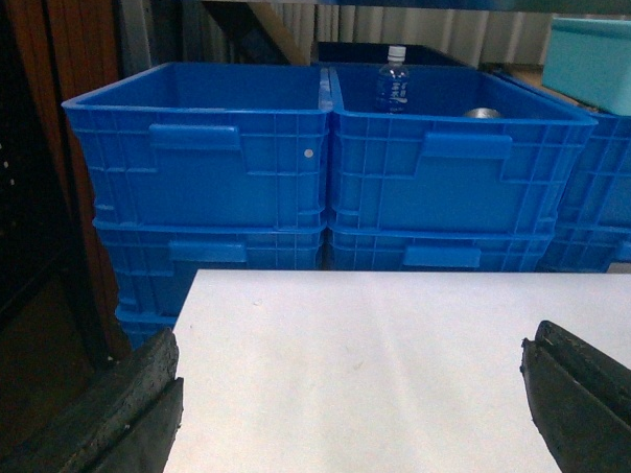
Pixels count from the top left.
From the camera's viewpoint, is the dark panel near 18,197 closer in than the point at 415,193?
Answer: Nope
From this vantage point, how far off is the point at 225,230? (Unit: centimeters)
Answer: About 55.8 cm.
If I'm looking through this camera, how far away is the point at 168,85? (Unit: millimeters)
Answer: Approximately 817 mm.
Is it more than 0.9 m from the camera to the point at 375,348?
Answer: Nope
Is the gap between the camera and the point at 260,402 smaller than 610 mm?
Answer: Yep
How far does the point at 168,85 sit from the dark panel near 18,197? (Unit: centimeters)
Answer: It comes to 38.3 cm.
